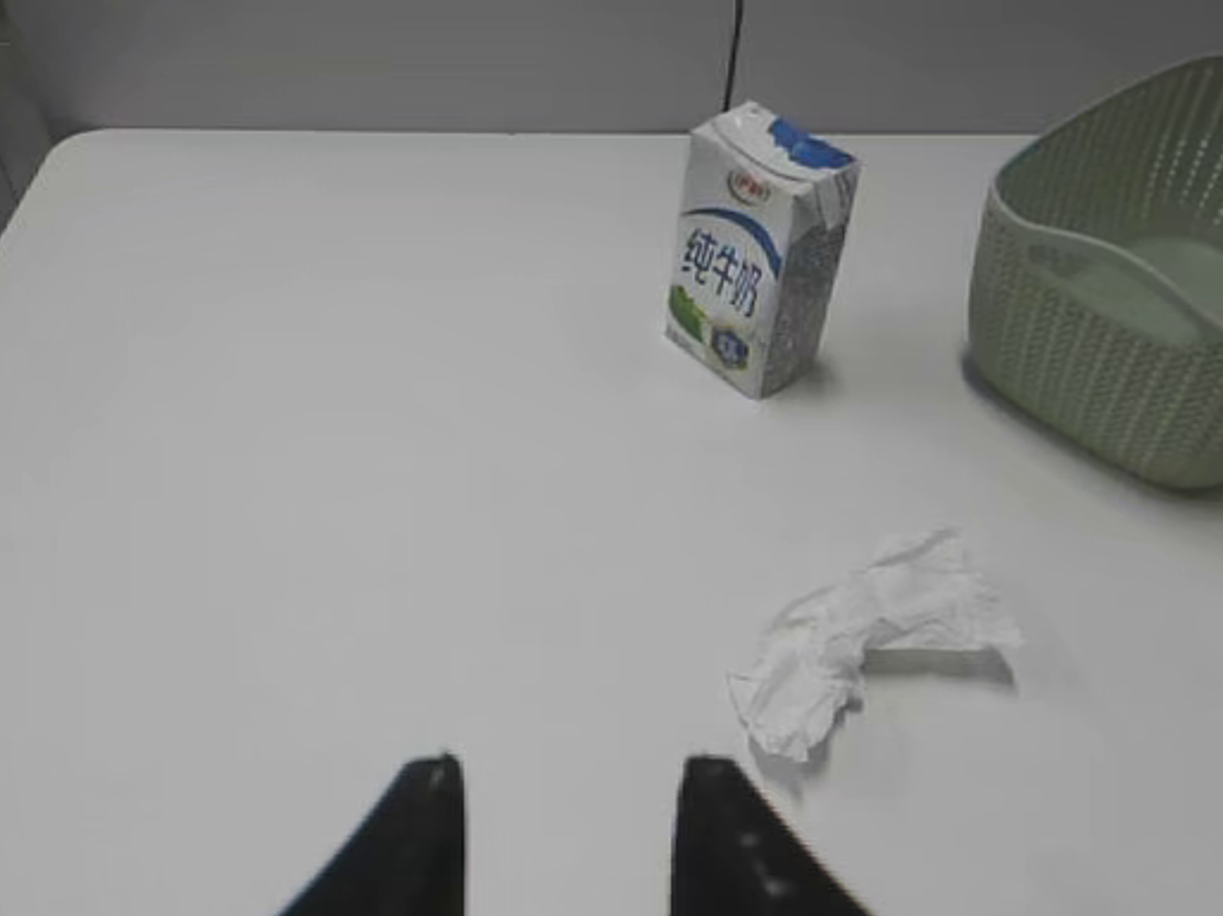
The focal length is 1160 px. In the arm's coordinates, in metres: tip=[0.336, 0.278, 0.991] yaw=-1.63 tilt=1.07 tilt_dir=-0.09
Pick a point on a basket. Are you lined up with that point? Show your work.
Basket: pixel (1138, 358)
Where the gripper would land if it went straight down: below the image
Gap right in the image ~ 0.232 m
Gap up in the image ~ 0.295 m
Image right, in the arm's axes = (cos(yaw), sin(yaw)) = (cos(-1.63), sin(-1.63)) = (-0.059, -0.998)
Image up, in the arm's axes = (-sin(yaw), cos(yaw)) = (0.998, -0.059)
Move = gap right * image right + gap up * image up = 0.232 * (-0.059, -0.998) + 0.295 * (0.998, -0.059) = (0.281, -0.249) m
New position = tip + move = (0.336, 0.278) + (0.281, -0.249) = (0.617, 0.029) m
Length of the move = sqrt(0.281**2 + (-0.249)**2) = 0.375 m
Lined up (within 0.02 m)? 0.375 >= 0.02, so no
